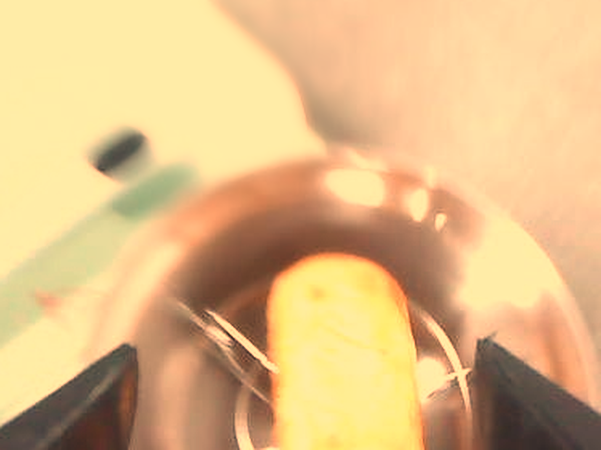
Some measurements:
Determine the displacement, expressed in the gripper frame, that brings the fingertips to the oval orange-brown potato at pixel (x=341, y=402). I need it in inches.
0 inches right, 3 inches down, 3 inches forward.

